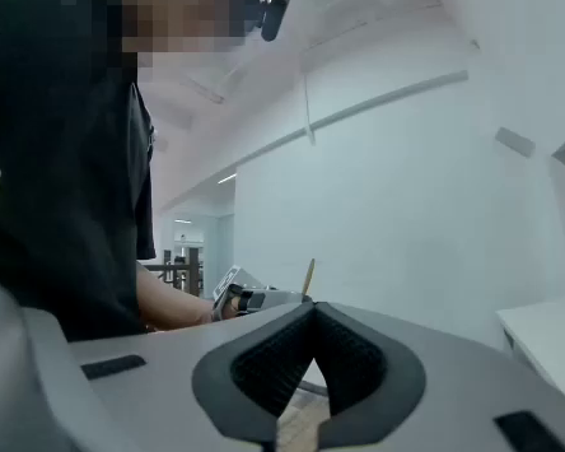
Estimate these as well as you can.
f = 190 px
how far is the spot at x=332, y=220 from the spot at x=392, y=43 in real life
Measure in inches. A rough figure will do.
Around 59 inches, point to point.
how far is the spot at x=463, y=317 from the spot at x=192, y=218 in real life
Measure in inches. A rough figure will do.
Around 141 inches, point to point.
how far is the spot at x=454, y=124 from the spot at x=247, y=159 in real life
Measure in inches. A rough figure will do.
Around 70 inches, point to point.
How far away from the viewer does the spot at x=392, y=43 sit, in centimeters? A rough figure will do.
97 centimeters, roughly.
